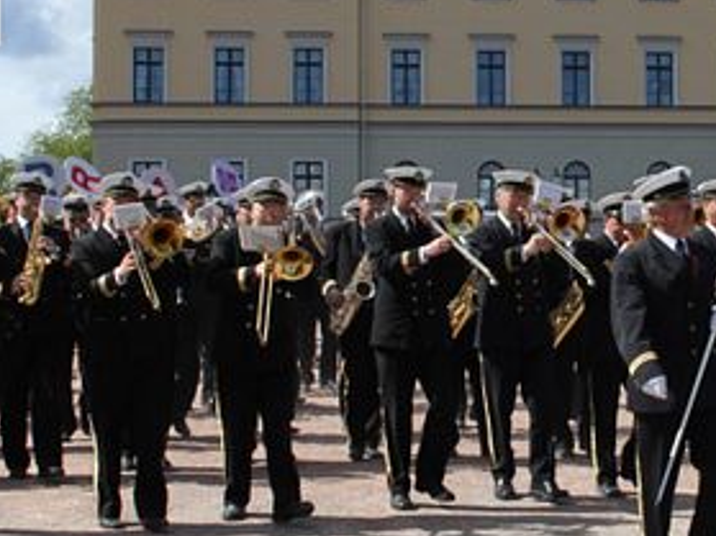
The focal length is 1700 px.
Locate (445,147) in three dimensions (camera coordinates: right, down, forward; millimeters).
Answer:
(3181, -4404, 61945)

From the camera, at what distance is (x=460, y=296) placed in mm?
11452

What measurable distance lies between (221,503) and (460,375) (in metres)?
2.01

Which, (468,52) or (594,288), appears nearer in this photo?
(594,288)

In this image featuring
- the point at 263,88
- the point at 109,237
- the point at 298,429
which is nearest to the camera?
the point at 109,237

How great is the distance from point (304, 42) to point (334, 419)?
45862 millimetres

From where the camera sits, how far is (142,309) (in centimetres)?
1051

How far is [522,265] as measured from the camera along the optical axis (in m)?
11.2

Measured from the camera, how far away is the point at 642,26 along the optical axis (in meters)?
62.6

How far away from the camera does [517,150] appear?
62.1 m

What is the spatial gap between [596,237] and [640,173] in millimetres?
49890

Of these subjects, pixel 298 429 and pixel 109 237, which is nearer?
pixel 109 237

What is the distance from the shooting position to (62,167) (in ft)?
67.2

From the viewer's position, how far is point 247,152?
6110 cm

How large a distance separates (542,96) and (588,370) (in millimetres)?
51001

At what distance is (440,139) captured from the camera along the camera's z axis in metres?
62.0

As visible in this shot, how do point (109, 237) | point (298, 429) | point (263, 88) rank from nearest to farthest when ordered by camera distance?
point (109, 237) < point (298, 429) < point (263, 88)

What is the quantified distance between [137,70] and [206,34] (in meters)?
2.75

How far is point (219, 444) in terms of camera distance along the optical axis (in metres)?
14.9

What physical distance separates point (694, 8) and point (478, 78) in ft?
28.1

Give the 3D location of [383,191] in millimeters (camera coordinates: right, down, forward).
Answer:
(196, -583, 12889)

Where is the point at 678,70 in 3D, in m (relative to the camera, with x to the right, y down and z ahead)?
(12.02, -7.42, 62.81)

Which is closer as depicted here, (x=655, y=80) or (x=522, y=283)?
(x=522, y=283)
